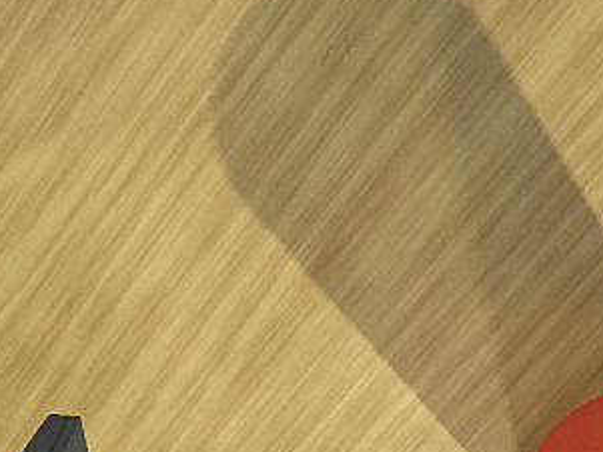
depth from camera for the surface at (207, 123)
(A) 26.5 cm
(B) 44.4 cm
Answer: A
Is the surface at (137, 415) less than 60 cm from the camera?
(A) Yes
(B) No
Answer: A
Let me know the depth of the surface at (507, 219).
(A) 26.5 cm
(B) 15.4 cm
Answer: A
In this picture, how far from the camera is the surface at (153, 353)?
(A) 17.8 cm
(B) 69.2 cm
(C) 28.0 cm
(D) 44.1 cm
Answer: C
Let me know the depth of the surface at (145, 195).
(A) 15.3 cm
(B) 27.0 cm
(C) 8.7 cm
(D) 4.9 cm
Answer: B
